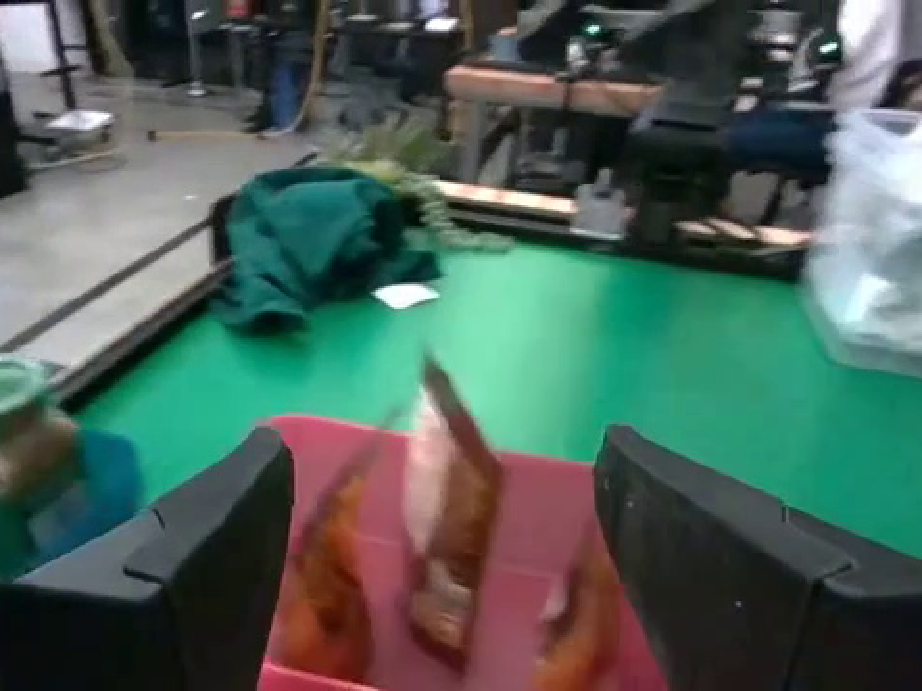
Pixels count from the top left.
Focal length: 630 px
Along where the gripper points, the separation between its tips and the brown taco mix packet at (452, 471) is 94 mm.
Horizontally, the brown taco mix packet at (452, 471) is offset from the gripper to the right.
